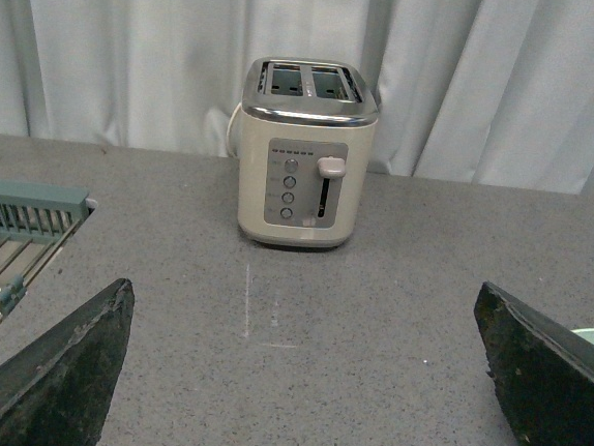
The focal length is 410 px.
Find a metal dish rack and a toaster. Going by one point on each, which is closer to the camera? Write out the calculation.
Metal dish rack: at (6, 228), depth: about 63.0 cm
Toaster: at (309, 111), depth: about 42.5 cm
Depths: 42.5 < 63.0
Closer to the camera: toaster
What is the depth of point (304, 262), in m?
0.509
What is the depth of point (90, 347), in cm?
7.8
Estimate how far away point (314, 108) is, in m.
0.433
